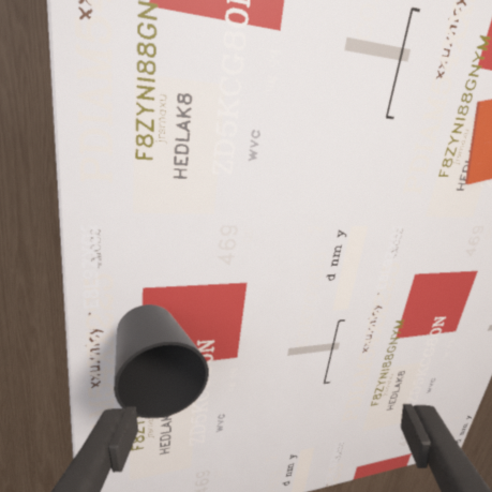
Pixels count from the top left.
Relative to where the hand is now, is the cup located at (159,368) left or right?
left

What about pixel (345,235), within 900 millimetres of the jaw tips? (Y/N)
Y

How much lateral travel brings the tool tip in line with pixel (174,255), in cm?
8.9 to the left

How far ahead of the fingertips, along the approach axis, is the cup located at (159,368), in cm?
30.9

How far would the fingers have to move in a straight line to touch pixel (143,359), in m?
0.377

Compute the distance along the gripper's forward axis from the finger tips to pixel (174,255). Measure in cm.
33.2

